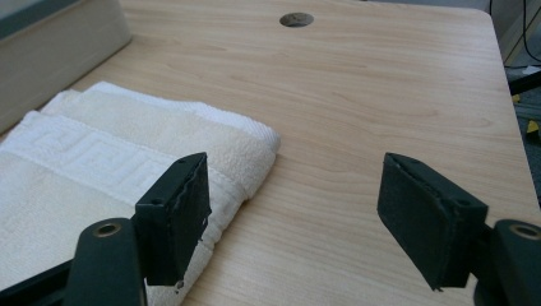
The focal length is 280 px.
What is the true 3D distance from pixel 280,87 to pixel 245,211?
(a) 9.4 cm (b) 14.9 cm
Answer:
(b)
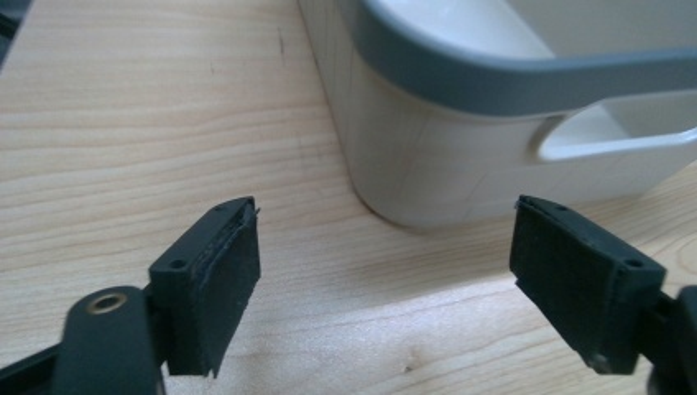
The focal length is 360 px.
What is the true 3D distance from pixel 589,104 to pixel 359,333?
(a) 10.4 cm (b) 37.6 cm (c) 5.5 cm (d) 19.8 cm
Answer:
(a)
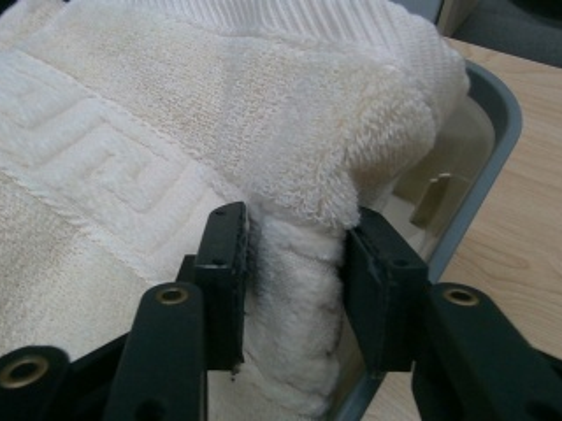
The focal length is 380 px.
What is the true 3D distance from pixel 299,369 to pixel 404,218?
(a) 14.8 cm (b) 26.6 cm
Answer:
(a)
